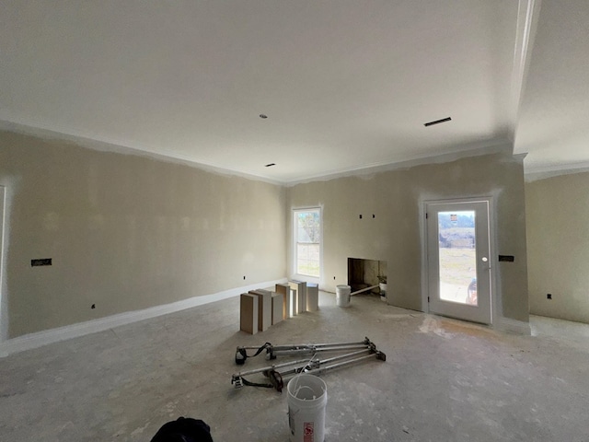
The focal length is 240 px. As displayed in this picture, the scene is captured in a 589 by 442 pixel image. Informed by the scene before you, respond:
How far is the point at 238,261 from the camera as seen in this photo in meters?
5.53

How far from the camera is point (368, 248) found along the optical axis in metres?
5.10

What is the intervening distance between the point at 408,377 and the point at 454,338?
4.42 ft

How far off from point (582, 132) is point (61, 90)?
18.8 feet

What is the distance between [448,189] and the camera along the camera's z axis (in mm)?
4098

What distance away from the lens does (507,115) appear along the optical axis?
2814 millimetres

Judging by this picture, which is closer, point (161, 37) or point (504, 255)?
point (161, 37)

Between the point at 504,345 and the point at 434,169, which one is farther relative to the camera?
the point at 434,169

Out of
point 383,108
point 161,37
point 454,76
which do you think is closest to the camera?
point 161,37

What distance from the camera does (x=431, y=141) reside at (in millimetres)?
3682

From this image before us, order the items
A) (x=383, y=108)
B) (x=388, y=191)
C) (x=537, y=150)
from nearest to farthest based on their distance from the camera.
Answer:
(x=383, y=108)
(x=537, y=150)
(x=388, y=191)

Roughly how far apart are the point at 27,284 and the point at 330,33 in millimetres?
4475

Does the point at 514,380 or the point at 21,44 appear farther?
the point at 514,380

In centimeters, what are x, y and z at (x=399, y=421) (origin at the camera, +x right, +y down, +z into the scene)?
(83, 158, 188)

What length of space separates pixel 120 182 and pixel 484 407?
17.3ft

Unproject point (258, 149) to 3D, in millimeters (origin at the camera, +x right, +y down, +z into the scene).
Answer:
(-635, -1246, 4137)

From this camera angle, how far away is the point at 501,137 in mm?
3529

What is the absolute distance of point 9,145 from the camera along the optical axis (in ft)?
9.78

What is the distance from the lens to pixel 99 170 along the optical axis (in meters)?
3.63

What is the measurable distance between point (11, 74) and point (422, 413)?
4608 mm

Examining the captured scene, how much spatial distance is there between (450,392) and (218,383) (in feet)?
7.21

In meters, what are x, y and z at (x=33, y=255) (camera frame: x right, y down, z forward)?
(-3.41, 0.45, 3.09)

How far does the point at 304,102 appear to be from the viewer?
257cm
